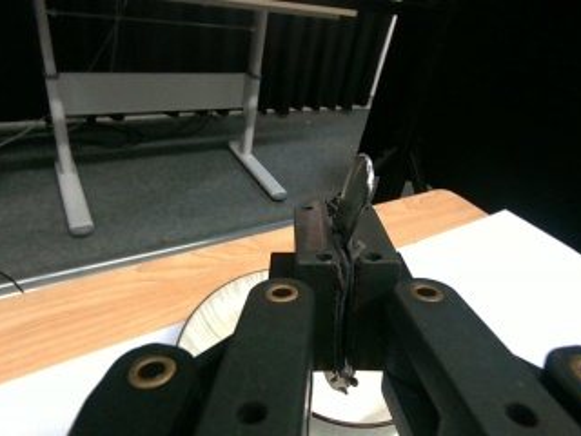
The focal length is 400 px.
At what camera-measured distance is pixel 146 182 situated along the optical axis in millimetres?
1579

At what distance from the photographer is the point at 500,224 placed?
20.33 inches

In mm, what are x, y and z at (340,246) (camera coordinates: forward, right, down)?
(93, 12, 7)

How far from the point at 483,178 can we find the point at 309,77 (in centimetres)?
145.4

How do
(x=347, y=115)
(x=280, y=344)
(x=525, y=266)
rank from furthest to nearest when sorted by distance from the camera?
(x=347, y=115) > (x=525, y=266) > (x=280, y=344)

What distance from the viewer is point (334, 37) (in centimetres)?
229.2

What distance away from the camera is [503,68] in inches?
44.00

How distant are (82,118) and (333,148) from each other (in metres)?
1.266

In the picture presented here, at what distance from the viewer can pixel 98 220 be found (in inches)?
53.03

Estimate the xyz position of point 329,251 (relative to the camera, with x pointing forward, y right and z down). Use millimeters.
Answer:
(87, 9, 7)

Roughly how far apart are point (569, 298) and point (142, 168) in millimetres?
1574

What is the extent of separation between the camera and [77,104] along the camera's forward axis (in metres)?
1.411

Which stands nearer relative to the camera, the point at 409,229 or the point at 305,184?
the point at 409,229

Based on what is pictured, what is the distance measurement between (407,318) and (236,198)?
1.538m

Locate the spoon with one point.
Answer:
(354, 193)

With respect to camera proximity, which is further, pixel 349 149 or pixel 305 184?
pixel 349 149

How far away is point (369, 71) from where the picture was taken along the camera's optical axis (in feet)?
8.505

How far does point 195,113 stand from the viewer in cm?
216.7
